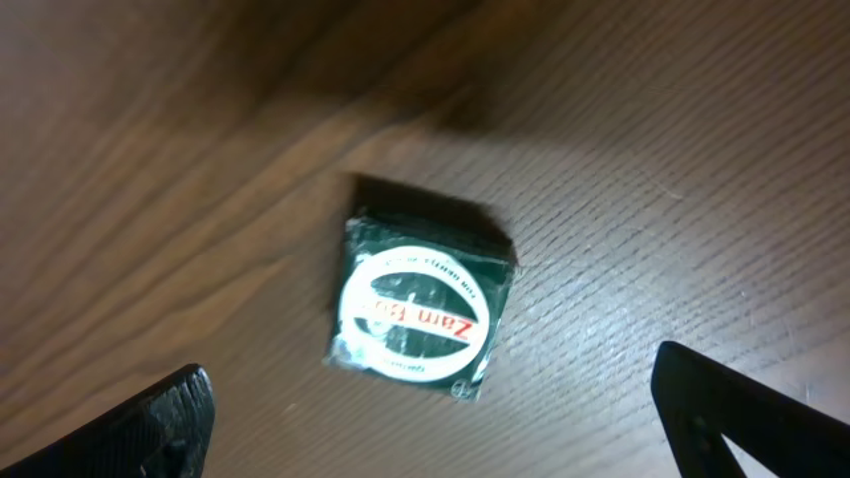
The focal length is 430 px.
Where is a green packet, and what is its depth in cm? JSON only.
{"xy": [426, 274], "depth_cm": 15.5}
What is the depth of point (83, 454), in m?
0.06
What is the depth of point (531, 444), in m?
0.20
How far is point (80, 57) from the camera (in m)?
0.17
